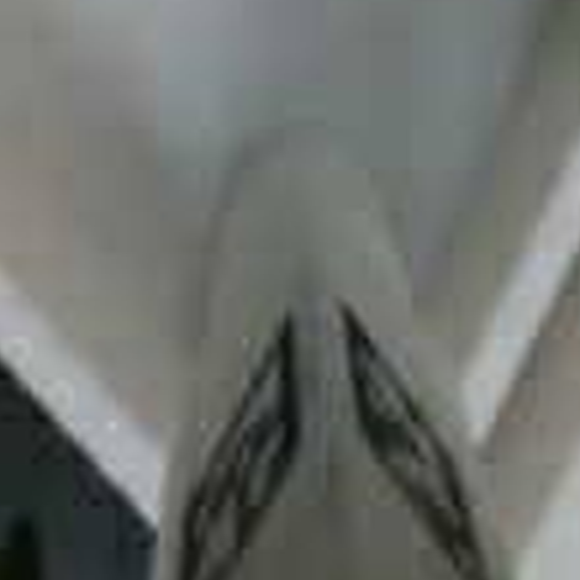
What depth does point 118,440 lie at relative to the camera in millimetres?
125

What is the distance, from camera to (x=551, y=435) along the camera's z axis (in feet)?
0.449

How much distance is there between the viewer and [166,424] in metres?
0.131

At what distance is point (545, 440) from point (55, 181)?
3.38 inches

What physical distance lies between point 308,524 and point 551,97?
0.081 m

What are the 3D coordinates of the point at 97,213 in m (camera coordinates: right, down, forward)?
(-0.033, -0.008, 0.145)

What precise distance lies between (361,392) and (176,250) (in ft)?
0.226

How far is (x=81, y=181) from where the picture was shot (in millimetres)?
144

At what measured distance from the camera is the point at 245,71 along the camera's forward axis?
14.2cm

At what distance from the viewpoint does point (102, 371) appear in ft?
0.412

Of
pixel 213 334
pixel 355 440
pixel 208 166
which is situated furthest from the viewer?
pixel 208 166

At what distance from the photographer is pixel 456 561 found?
0.081m

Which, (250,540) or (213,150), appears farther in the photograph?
(213,150)

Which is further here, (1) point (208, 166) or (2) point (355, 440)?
(1) point (208, 166)

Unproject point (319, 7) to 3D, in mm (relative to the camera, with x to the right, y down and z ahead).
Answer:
(5, -27, 140)

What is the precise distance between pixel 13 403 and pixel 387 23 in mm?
78

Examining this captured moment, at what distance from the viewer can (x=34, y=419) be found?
0.156 metres

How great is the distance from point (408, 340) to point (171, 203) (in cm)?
5.0

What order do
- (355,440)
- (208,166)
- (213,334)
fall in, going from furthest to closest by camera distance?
(208,166) > (213,334) > (355,440)

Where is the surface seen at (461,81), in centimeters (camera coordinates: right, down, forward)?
(3.0, -2.0, 14.3)

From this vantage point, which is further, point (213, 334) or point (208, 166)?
point (208, 166)

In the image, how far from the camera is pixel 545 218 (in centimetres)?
12.3
